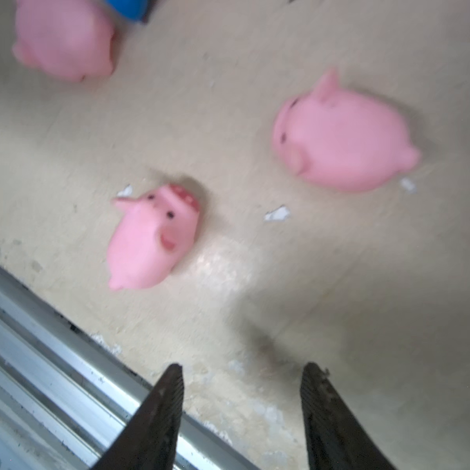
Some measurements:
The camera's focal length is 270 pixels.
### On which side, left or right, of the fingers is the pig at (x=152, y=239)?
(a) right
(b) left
(b) left

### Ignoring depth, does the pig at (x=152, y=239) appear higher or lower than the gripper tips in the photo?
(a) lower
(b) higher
(b) higher

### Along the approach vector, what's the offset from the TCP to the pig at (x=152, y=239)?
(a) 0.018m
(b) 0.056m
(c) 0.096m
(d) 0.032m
(d) 0.032m

